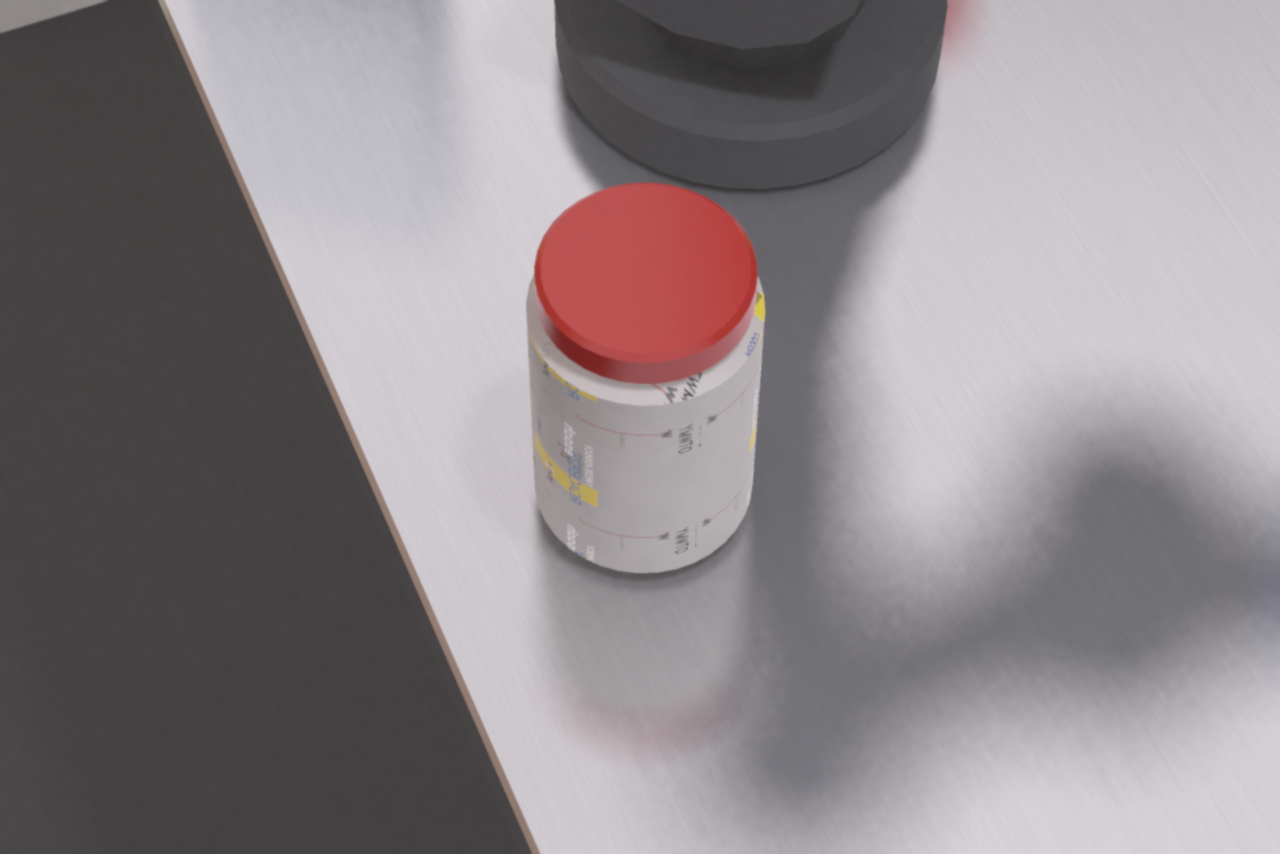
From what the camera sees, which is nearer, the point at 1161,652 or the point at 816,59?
the point at 1161,652

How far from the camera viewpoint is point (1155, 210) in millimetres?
1002

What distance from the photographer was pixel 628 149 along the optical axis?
1.007 metres

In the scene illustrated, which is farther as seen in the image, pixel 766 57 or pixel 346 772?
pixel 346 772

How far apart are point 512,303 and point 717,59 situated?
0.113m

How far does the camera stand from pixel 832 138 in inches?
38.83

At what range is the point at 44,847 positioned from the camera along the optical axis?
1650 mm

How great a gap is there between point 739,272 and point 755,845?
178mm

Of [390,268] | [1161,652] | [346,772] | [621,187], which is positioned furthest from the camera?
[346,772]

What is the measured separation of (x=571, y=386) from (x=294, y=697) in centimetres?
90.8

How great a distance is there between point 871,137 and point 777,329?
0.082 metres

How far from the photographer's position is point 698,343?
818mm

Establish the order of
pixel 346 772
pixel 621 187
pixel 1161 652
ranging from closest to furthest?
pixel 621 187
pixel 1161 652
pixel 346 772

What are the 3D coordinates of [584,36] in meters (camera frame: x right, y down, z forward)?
(-0.020, -0.139, 0.999)

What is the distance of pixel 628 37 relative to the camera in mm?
999

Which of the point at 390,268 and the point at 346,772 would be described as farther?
the point at 346,772

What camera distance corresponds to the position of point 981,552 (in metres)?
0.924

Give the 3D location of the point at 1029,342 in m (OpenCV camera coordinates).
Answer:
(0.135, -0.029, 0.970)

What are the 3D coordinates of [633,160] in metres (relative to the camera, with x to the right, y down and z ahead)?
(-0.002, -0.096, 1.013)

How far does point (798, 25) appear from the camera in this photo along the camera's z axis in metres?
0.937

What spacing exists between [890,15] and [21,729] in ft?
2.924

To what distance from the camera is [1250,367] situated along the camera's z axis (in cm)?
96.5

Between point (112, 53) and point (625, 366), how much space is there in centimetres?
124.7
